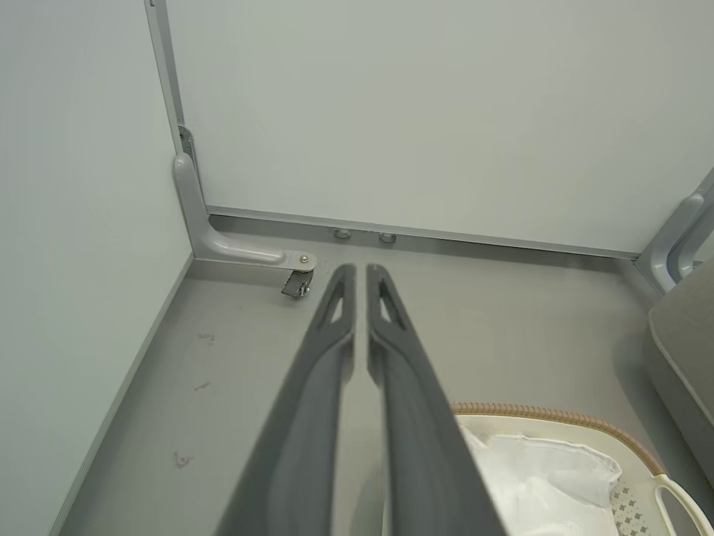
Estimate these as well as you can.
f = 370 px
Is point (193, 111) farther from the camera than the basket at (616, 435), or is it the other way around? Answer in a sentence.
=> Between point (193, 111) and the basket at (616, 435), the greater distance from the camera belongs to point (193, 111).
